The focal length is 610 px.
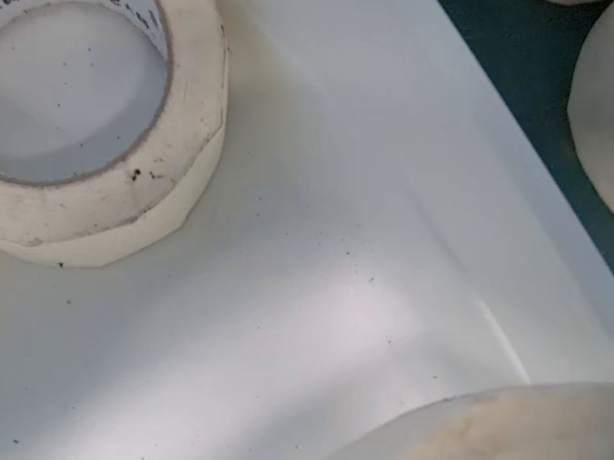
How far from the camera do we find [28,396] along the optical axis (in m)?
0.210

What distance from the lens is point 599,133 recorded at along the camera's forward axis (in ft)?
0.791

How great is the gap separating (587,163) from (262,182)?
130 millimetres

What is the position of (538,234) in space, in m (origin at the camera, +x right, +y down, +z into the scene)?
(0.058, 0.002, 0.157)

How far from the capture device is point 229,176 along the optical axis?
233 mm

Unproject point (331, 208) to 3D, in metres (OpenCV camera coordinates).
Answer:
(0.009, -0.007, 0.234)

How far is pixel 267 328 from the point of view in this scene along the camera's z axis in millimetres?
224

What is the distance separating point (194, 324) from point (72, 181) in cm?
6.4

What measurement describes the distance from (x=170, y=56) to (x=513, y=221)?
117 millimetres

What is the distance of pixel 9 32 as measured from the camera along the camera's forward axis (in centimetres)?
23.2

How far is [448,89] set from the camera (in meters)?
0.159

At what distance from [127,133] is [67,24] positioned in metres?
0.046

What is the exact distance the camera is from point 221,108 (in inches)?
7.91

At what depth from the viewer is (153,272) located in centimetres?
22.3

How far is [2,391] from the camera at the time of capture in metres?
0.209

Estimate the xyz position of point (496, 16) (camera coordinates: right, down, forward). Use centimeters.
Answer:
(7.8, -8.1, 26.2)

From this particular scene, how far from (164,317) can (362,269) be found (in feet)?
0.248

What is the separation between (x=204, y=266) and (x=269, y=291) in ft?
0.084
